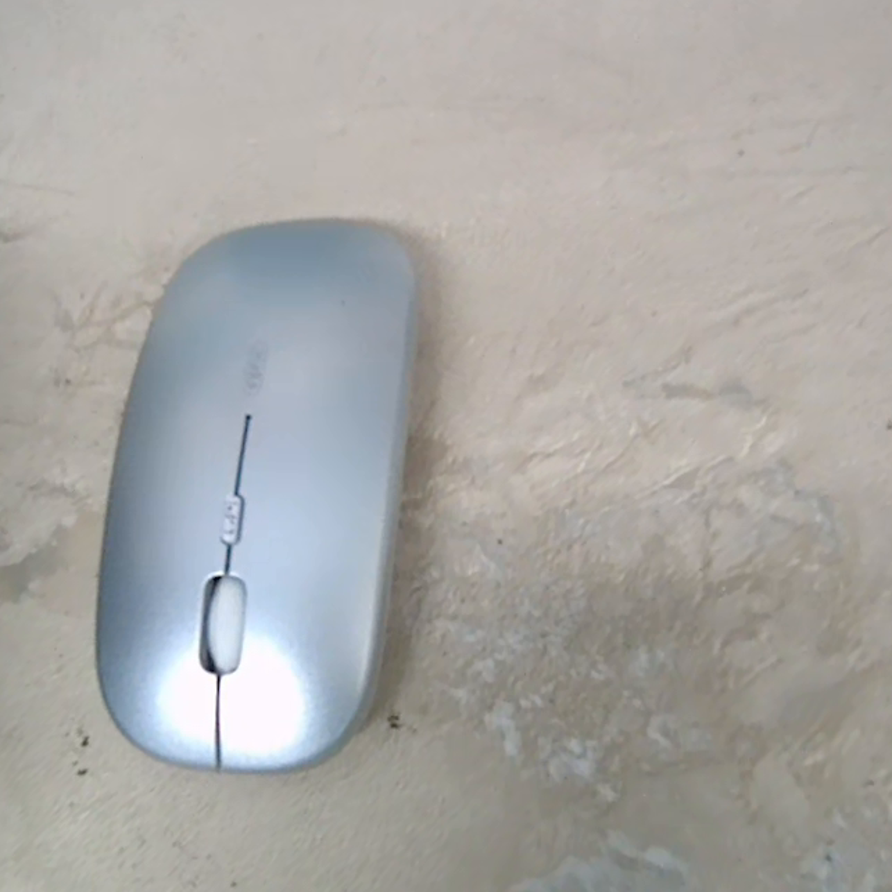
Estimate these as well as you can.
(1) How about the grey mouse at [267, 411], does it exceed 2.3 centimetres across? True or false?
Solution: True
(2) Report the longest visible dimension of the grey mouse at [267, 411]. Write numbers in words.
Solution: Eleven centimetres
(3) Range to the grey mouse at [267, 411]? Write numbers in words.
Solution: Eighteen centimetres
